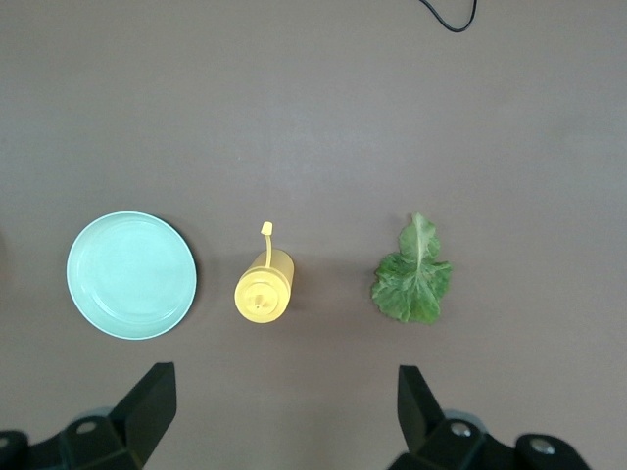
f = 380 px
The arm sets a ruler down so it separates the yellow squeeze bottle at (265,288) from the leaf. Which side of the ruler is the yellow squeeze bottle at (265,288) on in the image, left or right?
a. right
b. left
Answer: b.
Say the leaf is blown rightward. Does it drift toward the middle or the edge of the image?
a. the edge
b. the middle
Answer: a.
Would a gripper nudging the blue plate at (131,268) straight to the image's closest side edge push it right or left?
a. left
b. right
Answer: a.
